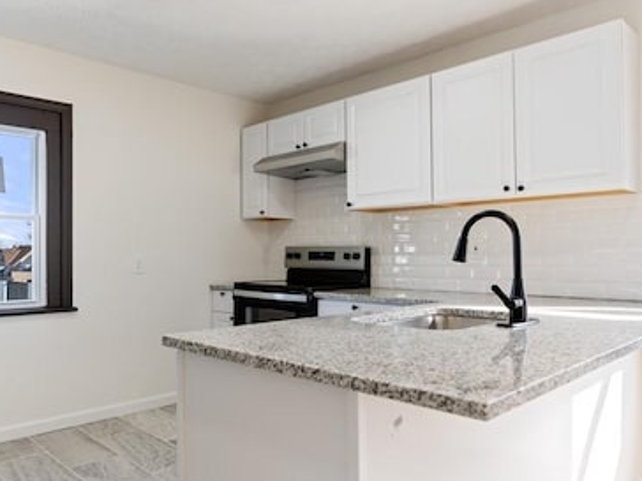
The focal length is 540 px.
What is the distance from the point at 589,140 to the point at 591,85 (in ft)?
0.82

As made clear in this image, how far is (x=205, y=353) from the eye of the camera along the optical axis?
129 centimetres

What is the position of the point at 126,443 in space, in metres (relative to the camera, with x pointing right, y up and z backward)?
(-1.12, -1.16, -2.98)

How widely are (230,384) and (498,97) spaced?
228cm

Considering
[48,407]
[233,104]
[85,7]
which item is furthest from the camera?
[233,104]

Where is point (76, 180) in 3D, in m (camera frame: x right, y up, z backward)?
(-1.56, 0.38, -3.26)

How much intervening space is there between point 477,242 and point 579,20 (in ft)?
4.13

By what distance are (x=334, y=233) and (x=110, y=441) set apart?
6.88 ft

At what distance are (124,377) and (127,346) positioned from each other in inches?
8.3

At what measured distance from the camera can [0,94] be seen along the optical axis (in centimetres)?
289

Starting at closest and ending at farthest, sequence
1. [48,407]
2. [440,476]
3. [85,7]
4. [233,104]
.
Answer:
[440,476], [85,7], [48,407], [233,104]

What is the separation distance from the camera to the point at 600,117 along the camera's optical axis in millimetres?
2706

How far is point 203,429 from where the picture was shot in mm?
1378

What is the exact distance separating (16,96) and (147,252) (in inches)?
51.8

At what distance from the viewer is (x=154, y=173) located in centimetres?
371

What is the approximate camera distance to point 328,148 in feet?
12.0

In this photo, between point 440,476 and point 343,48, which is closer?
point 440,476

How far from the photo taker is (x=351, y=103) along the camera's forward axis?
358 cm

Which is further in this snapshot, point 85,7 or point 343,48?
point 343,48

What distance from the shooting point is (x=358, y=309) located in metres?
3.13

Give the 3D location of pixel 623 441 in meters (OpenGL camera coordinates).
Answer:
(1.22, -0.83, -2.50)

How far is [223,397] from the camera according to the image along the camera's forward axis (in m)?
1.33
